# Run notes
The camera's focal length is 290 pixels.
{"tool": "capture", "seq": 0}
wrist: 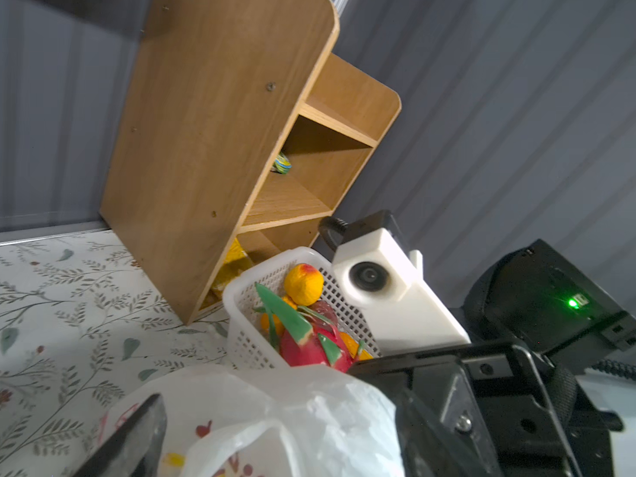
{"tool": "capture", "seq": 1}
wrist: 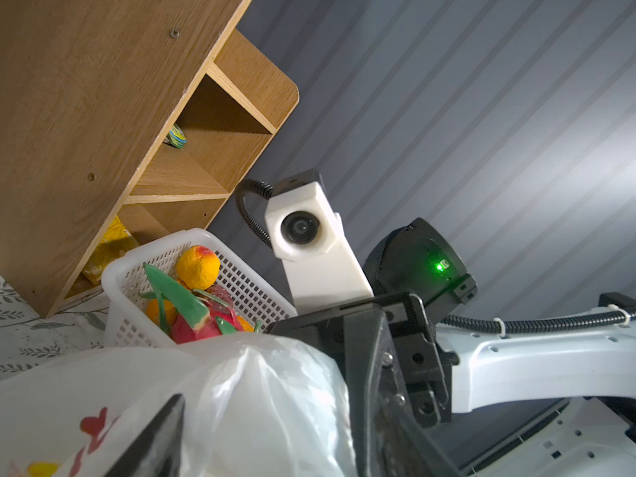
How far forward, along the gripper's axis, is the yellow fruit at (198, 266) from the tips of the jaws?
Looks like 12.9 inches.

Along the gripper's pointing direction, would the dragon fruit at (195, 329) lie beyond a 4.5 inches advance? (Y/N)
Y

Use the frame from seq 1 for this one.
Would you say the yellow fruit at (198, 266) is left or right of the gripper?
For the yellow fruit at (198, 266), it's left.

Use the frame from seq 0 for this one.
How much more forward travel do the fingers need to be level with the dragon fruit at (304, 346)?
That'd be 9.0 inches.

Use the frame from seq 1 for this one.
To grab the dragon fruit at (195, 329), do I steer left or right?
That's left.

